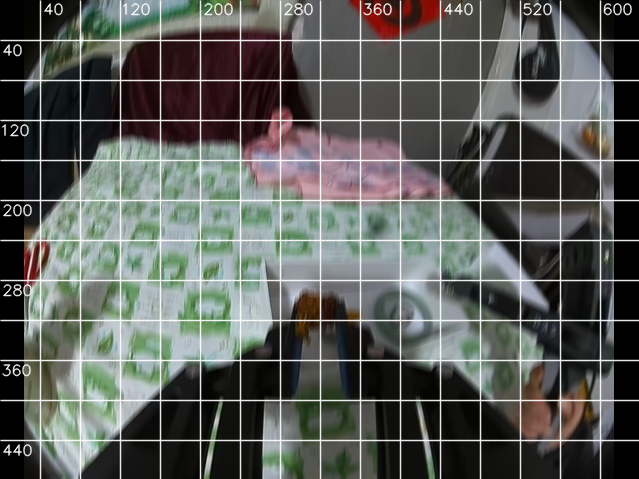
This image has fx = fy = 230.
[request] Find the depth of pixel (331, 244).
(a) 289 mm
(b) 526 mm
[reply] (a) 289 mm
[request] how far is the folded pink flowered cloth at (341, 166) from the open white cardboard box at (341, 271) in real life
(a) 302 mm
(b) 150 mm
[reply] (a) 302 mm
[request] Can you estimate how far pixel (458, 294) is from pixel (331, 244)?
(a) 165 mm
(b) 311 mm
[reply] (a) 165 mm
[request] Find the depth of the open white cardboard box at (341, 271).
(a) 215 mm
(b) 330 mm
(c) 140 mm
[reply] (a) 215 mm
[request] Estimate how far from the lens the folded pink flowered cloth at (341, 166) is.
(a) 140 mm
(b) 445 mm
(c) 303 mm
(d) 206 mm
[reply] (b) 445 mm
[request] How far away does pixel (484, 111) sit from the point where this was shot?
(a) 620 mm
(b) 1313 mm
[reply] (a) 620 mm
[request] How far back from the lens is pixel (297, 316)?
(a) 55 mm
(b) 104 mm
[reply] (b) 104 mm
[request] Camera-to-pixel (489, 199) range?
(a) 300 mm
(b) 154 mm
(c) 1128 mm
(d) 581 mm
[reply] (d) 581 mm
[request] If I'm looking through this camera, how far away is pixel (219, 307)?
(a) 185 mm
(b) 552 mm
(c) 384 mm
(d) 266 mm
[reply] (a) 185 mm
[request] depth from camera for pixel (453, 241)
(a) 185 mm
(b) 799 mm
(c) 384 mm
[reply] (c) 384 mm
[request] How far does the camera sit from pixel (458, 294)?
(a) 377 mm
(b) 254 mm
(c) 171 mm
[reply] (c) 171 mm
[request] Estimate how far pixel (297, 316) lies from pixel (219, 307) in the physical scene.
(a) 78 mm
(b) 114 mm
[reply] (b) 114 mm
